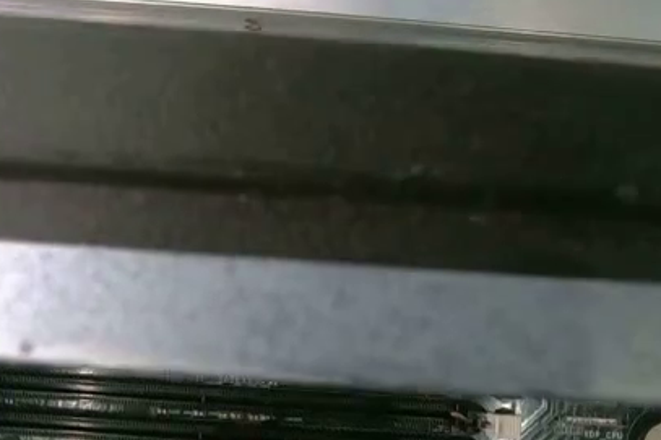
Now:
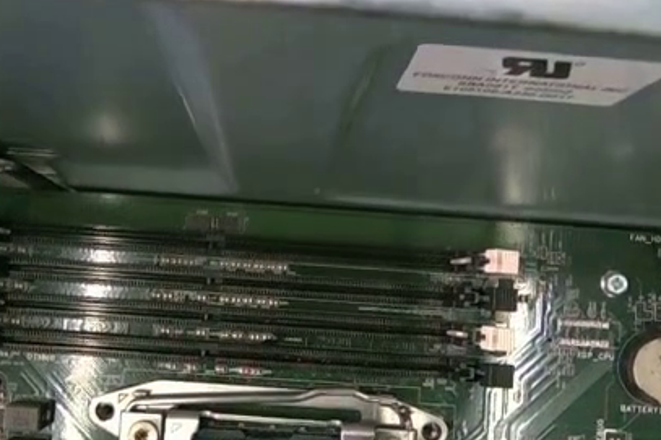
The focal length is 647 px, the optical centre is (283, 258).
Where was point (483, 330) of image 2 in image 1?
[488, 417]
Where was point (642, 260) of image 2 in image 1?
hidden
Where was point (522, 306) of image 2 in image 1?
hidden
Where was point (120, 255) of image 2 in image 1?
hidden
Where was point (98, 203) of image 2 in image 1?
hidden
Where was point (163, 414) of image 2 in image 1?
out of view
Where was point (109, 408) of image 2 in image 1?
out of view
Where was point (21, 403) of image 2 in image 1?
out of view
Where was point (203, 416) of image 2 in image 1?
out of view
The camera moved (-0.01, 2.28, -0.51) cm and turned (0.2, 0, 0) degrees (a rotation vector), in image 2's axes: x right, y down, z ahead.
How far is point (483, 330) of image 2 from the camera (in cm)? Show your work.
In image 1: (488, 417)
Lens distortion: small
With the camera's turn undone = (488, 417) rotated by (-0.2, 0, 0) degrees = (488, 419)
Disparity in y = 419 - 330 = 89 px
Pixels from centre = 419 - 258 = 161 px
Depth = (focal length × move down - pixels from centre × move ahead) / disparity = (647 × 2.28 - 161 × (-0.51)) / 89 = (1475.16 - (-82.11)) / 89 = 1557.27 / 89 = 17.5 cm
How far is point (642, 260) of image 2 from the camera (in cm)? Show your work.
In image 1: hidden, so can't triangulate
Depth by eye ≈ 19.0 cm
